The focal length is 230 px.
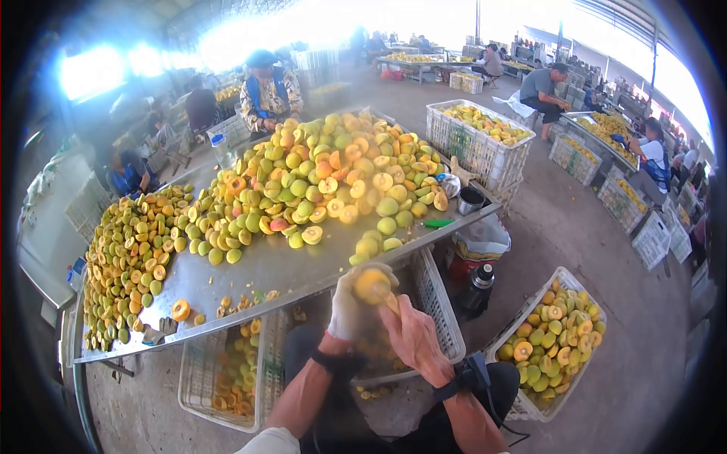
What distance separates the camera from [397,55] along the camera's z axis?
4571mm

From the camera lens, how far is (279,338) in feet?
2.55

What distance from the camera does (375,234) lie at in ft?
2.30

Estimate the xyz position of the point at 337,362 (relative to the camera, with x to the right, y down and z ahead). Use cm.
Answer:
(-5.8, 23.6, 35.7)

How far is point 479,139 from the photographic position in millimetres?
959

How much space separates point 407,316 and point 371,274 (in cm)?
9.1

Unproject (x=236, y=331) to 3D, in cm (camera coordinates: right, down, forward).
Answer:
(-61.1, 47.2, 85.5)

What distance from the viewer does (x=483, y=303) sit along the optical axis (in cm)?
80.8

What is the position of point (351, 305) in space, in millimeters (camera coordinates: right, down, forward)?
(-31, 125, 363)

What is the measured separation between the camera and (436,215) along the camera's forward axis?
77.5 centimetres

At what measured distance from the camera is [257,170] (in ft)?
2.56

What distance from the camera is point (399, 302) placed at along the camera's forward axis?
36.8 cm

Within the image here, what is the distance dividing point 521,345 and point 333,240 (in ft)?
2.34

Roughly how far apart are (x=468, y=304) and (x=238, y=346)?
3.237ft

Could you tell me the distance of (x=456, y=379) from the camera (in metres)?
0.30
